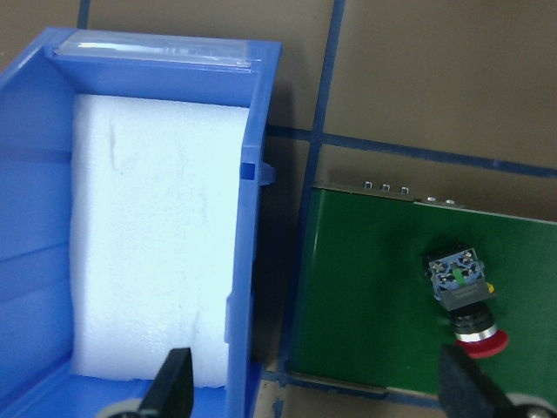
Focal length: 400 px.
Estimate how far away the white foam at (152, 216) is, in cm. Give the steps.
Actual size ≈ 25.5 cm
Edges: (139, 378), (162, 101)
Apparent size = √((162 - 139)² + (378 - 101)²) = 278 px
Distance = focal length × actual size / apparent size = 400 × 25.5 / 278 = 36.7 cm
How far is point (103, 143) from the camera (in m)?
0.363
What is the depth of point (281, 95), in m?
0.381
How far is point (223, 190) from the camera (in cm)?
35.8
